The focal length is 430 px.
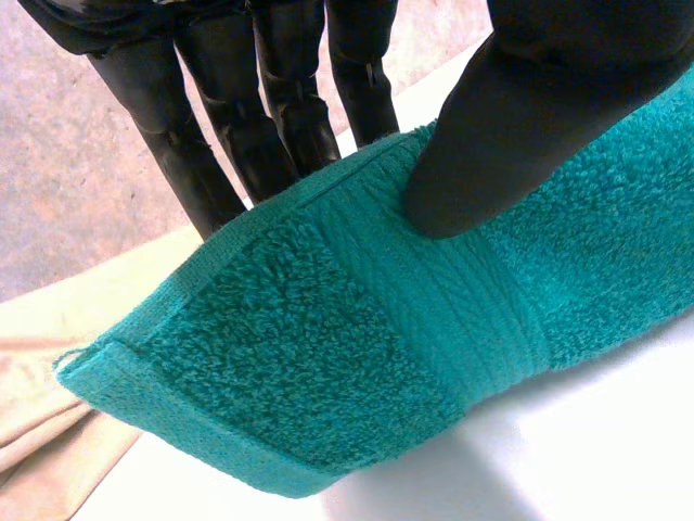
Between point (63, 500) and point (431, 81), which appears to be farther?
point (431, 81)

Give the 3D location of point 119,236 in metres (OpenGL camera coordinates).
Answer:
(-0.347, 0.043, -0.643)

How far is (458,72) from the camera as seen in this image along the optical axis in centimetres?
70.8

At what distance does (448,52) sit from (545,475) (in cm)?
80.6

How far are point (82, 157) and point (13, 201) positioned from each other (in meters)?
0.106

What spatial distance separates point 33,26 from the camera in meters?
0.534

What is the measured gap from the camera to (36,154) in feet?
1.872

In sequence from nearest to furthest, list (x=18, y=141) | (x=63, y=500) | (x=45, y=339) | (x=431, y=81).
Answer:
(x=63, y=500) → (x=45, y=339) → (x=18, y=141) → (x=431, y=81)

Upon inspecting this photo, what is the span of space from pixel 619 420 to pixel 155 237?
0.651 metres

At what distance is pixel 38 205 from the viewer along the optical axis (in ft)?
1.928

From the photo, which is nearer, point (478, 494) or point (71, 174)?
point (478, 494)

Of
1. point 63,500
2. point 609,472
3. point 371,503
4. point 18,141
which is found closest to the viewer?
point 609,472

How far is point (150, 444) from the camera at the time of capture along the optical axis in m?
0.292

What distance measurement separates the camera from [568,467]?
163 millimetres

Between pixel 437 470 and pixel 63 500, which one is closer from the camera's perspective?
pixel 437 470

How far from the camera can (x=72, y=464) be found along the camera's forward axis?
0.287 m

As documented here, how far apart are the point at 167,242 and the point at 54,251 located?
0.880ft

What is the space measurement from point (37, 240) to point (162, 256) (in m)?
0.292

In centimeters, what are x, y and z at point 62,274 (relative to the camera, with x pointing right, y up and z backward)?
(-42.2, -1.5, -62.4)

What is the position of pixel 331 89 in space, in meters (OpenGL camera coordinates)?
(-0.029, 0.296, -0.720)

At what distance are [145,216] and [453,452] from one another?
608mm

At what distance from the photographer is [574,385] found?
186mm

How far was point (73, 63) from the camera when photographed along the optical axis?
0.561 meters
